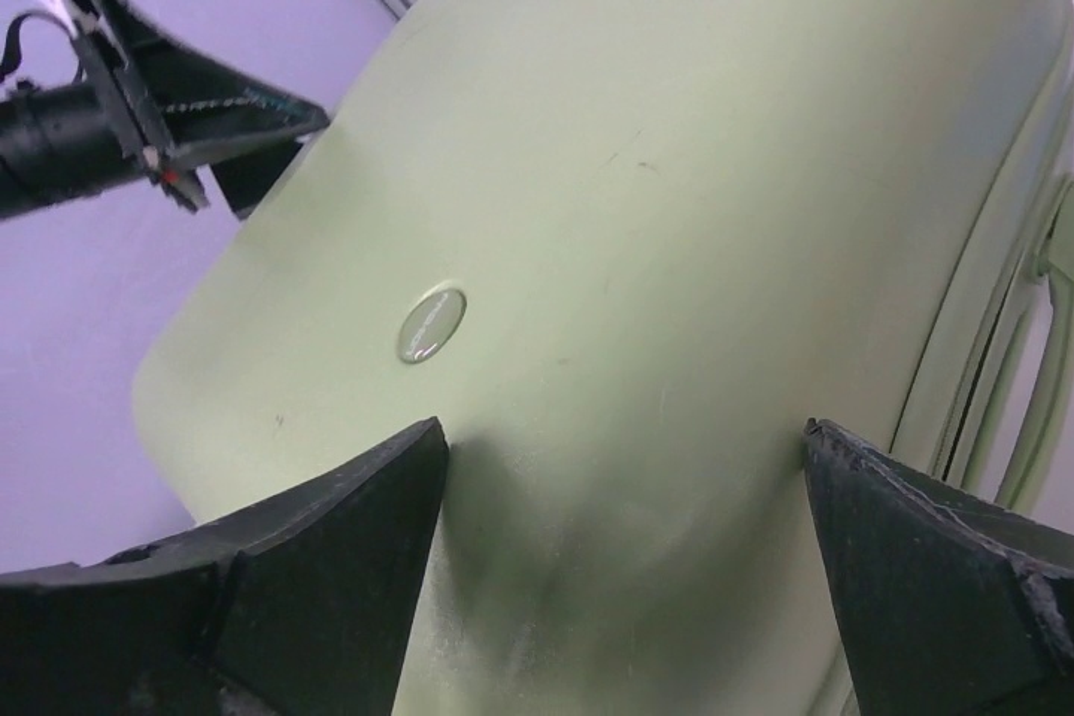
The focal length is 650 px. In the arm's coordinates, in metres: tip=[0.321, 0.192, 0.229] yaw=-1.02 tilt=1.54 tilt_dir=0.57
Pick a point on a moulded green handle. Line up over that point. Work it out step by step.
Moulded green handle: pixel (1068, 246)
Where the gripper would land: (622, 432)
Gap right in the picture: about 0.125 m
Gap up in the picture: about 0.102 m
Picture right, in the arm's axes = (cos(yaw), sin(yaw)) = (cos(-1.02), sin(-1.02)) = (0.523, -0.852)
Picture up, in the arm's axes = (-sin(yaw), cos(yaw)) = (0.852, 0.523)
Move = gap right * picture right + gap up * picture up = 0.125 * (0.523, -0.852) + 0.102 * (0.852, 0.523) = (0.152, -0.053) m
Target = tip + move = (0.321, 0.192) + (0.152, -0.053) = (0.473, 0.139) m
Length of the move = sqrt(0.152^2 + (-0.053)^2) = 0.161 m
Already lined up (within 0.02 m)? 0.161 >= 0.02, so no
